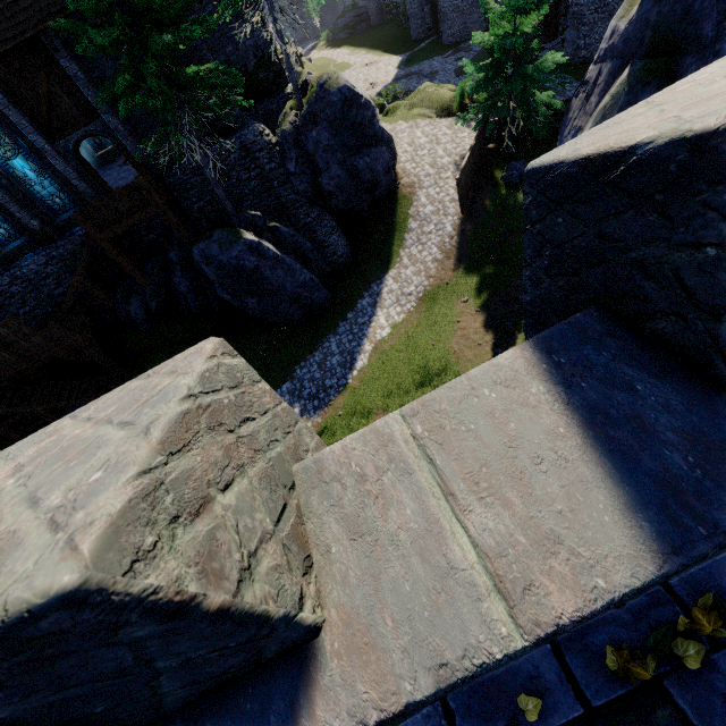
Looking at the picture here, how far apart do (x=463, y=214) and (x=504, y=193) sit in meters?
2.95

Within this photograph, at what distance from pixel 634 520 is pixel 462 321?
15911 millimetres

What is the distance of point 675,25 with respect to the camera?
487 inches

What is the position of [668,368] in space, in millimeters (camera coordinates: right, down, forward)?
(1185, 20, 1407)

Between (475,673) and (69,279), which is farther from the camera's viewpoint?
(69,279)

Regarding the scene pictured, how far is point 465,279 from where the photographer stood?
58.4 ft

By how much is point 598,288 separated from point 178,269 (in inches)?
830

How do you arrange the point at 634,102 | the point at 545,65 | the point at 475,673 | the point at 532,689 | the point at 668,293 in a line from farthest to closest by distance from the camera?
1. the point at 545,65
2. the point at 634,102
3. the point at 532,689
4. the point at 668,293
5. the point at 475,673

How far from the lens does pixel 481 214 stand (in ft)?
63.6

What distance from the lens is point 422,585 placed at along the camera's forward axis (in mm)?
1251

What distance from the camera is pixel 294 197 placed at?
1912cm

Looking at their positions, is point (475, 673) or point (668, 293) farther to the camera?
point (668, 293)

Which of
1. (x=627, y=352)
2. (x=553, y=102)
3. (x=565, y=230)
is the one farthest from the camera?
(x=553, y=102)

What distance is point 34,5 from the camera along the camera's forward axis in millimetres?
13016

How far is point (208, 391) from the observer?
1.32 metres

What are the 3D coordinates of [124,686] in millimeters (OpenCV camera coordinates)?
(-594, 806, 903)

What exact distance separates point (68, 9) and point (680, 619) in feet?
71.4

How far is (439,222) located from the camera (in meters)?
19.7

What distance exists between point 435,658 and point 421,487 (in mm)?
533

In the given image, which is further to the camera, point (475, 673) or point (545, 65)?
point (545, 65)

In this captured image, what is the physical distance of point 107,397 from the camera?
1637mm

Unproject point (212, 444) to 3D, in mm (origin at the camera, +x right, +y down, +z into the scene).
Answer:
(-480, 259, 1160)

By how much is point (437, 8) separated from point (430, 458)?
5970 cm
